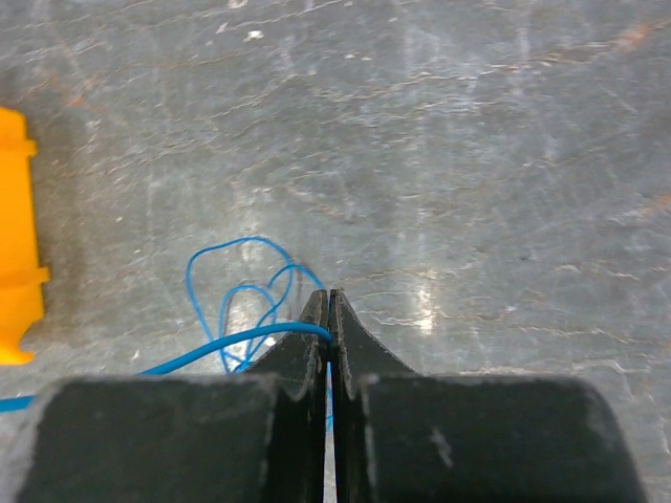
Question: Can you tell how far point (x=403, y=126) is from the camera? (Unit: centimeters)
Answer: Approximately 25.8cm.

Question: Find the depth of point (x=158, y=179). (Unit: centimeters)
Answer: Looks like 27.9cm.

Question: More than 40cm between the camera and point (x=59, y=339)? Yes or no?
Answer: No

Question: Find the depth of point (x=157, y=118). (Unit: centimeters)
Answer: Roughly 27.7cm from the viewpoint.

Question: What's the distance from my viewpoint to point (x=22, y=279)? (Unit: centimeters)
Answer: Close to 26.5cm.

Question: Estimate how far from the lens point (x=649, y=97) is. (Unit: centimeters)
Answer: It's about 24.0cm away.

